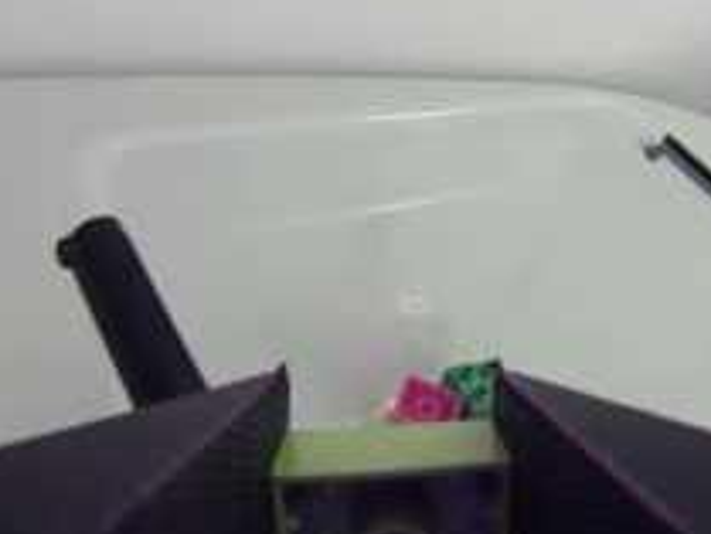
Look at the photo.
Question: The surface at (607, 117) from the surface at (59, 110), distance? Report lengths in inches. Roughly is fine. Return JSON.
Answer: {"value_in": 15}

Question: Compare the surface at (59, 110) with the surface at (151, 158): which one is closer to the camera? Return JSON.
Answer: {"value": "surface at (151, 158)"}

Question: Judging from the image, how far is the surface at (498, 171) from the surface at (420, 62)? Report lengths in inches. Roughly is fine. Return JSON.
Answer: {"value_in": 16}

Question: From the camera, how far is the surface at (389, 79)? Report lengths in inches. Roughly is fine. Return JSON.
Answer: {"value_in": 27}

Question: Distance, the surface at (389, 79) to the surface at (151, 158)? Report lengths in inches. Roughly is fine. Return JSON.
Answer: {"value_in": 19}

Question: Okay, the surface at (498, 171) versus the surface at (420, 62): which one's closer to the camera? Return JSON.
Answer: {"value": "surface at (498, 171)"}

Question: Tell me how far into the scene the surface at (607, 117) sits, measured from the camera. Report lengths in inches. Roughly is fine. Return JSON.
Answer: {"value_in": 15}

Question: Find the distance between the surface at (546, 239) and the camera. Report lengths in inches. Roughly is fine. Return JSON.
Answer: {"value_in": 16}

